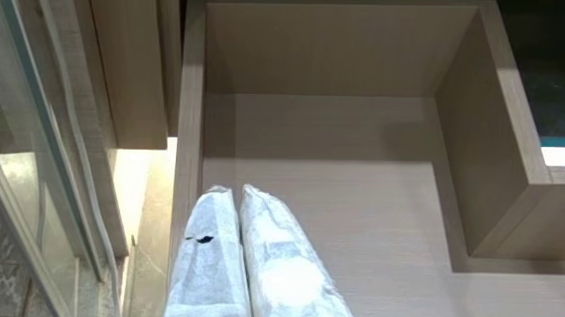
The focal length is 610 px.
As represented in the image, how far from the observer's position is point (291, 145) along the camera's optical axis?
629mm

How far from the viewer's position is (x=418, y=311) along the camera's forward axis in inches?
20.92

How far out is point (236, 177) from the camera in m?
0.596

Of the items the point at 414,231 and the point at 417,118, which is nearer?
the point at 414,231

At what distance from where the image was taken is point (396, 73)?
25.72 inches

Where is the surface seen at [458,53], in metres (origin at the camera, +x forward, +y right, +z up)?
(0.625, 0.162, 0.096)

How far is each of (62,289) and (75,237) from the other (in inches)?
3.46

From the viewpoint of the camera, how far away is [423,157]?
0.634m

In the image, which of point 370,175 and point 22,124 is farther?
point 370,175

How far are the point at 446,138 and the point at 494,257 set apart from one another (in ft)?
0.428

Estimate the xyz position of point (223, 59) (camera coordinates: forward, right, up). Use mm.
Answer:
(624, -60, 97)

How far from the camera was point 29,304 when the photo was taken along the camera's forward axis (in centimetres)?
72.5

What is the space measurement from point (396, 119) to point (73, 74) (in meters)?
0.330

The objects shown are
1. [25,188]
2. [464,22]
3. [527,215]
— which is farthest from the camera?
[464,22]

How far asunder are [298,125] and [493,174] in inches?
7.72

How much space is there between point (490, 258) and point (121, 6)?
1.298ft

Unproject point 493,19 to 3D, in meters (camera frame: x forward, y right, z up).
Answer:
(0.584, 0.180, 0.117)

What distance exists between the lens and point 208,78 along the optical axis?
2.102 feet

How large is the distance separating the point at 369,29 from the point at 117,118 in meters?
0.266

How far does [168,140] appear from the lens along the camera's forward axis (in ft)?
2.196

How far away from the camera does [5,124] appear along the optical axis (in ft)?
1.299

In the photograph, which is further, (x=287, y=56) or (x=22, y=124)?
(x=287, y=56)

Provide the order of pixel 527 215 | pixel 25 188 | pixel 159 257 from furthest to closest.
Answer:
pixel 159 257 > pixel 527 215 > pixel 25 188
